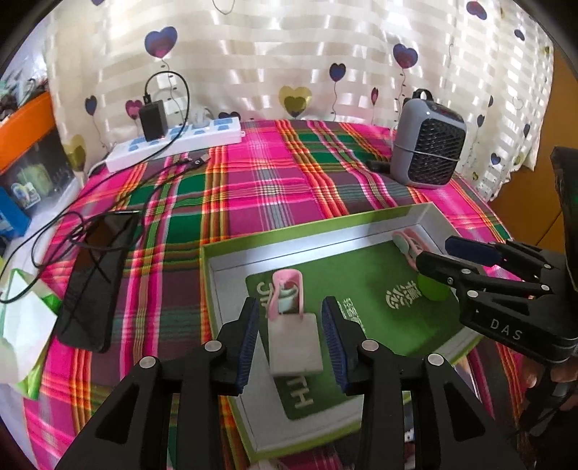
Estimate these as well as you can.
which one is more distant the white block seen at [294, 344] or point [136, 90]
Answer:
point [136, 90]
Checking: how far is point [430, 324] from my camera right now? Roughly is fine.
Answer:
~16 cm
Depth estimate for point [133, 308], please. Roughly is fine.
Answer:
~15 cm
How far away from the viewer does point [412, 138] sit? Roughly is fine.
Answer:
~23 cm
